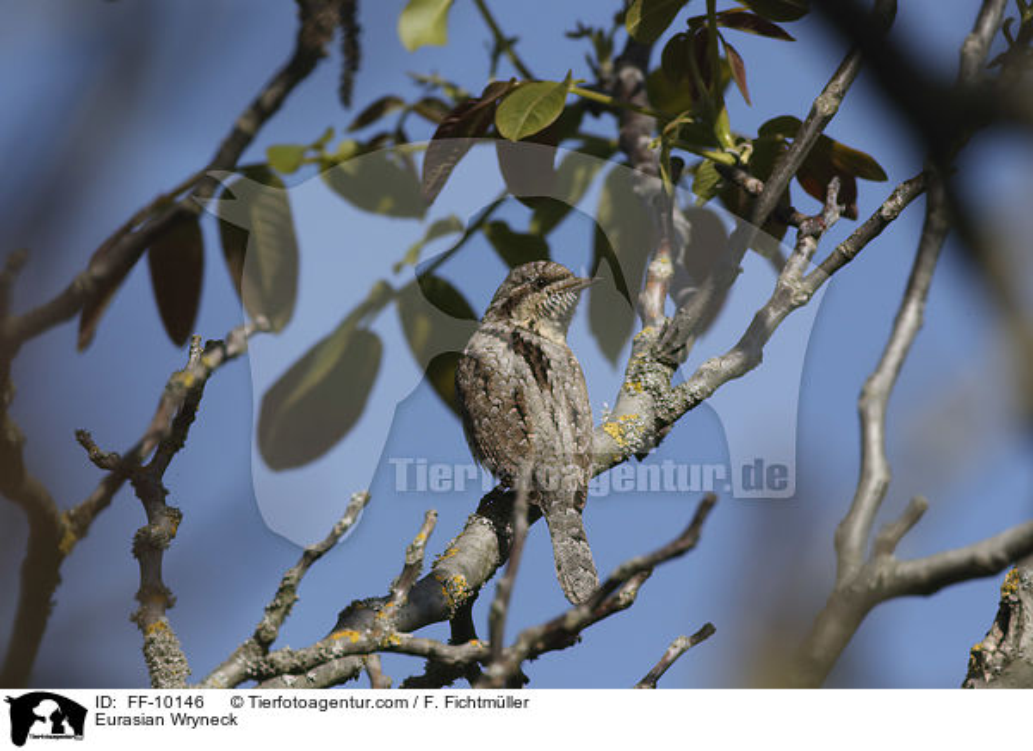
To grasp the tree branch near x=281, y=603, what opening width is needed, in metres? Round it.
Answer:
0.01
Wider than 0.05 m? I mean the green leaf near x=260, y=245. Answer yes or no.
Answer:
No
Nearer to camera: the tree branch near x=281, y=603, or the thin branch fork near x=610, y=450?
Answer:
tree branch
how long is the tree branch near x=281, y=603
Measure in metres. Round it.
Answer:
0.11
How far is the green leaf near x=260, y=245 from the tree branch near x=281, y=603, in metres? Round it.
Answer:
0.18
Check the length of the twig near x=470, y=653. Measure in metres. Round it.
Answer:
0.20
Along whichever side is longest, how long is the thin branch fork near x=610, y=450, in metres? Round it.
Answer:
0.47
